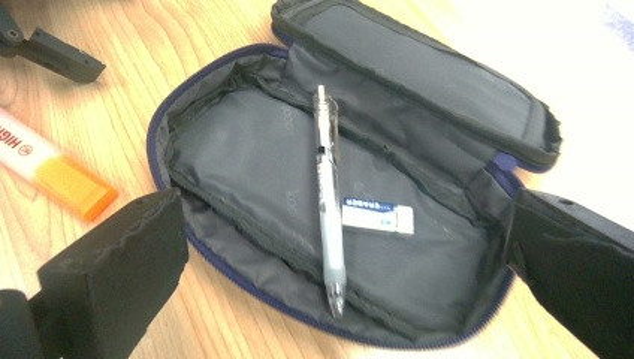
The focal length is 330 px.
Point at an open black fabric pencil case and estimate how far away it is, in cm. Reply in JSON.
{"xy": [247, 157], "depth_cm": 20.7}
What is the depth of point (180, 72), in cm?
24.6
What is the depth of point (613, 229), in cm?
6.3
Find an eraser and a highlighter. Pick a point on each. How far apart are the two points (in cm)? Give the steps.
Eraser: at (379, 217), depth ≈ 19.1 cm
Highlighter: at (51, 169), depth ≈ 18.9 cm
Gap in the image plane ≈ 19.4 cm
Depth gap = 19.1 - 18.9 = 0.2 cm
Total distance = √(gap in the image plane² + depth gap²) = √(19.4² + 0.2²) = 19.4 cm
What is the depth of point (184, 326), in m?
0.174
